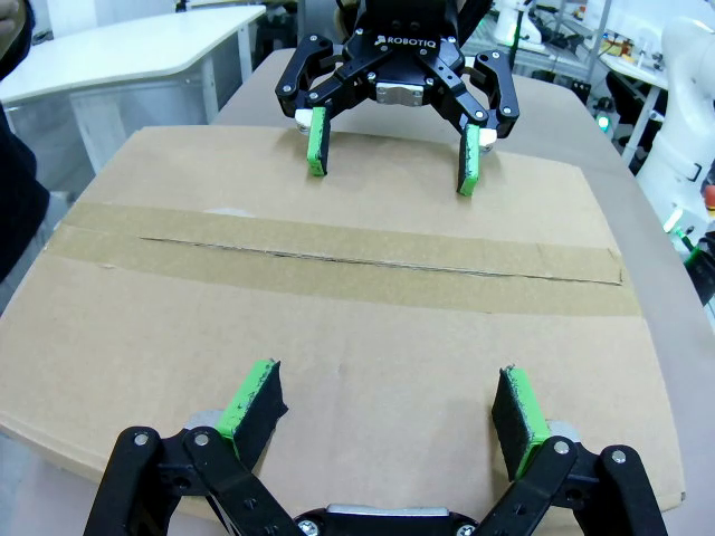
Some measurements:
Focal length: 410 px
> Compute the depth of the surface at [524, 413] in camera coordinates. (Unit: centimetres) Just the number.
10.6
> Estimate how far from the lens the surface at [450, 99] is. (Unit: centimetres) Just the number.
24.1
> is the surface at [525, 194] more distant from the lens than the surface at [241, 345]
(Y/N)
Y.
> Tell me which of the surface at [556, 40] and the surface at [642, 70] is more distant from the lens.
surface at [556, 40]
